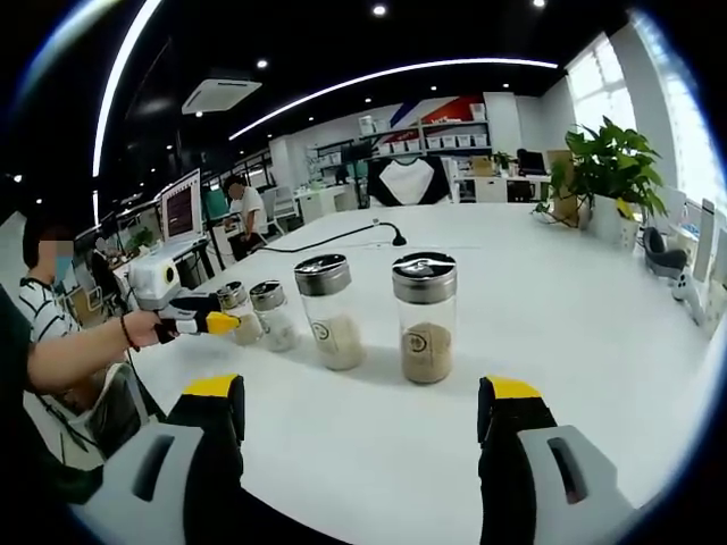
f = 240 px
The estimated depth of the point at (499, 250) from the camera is 478 mm.
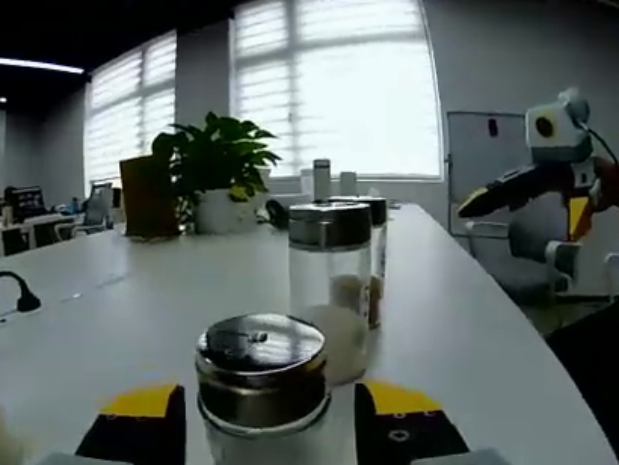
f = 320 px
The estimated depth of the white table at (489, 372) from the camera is 198 mm.
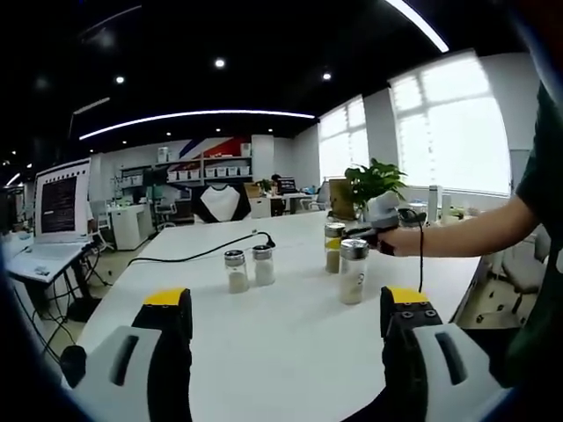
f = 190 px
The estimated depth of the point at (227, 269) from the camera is 366 mm.
